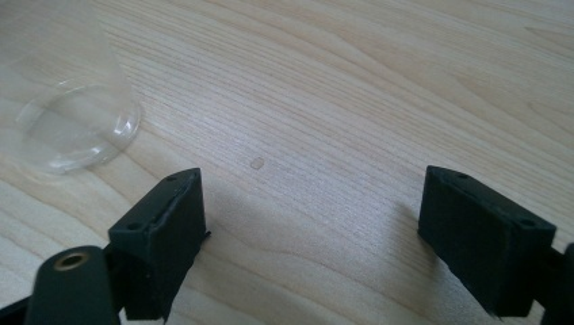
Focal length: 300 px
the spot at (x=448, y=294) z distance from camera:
0.093 m
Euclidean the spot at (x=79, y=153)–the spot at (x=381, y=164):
0.119 m
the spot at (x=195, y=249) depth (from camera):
0.092 m
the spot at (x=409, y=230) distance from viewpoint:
0.103 m
